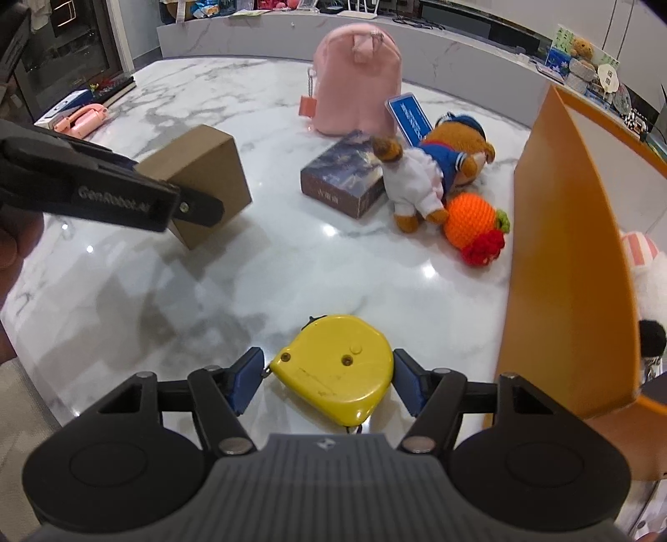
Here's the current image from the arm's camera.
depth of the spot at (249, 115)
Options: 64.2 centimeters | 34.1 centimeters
34.1 centimeters
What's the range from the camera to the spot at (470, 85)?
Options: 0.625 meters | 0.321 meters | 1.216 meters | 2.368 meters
1.216 meters
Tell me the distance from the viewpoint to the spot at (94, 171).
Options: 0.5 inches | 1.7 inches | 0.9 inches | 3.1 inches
3.1 inches
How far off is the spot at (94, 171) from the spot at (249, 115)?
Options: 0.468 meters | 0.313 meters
0.313 meters
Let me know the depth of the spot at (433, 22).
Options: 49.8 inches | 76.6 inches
49.8 inches
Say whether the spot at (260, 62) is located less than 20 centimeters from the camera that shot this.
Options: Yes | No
No
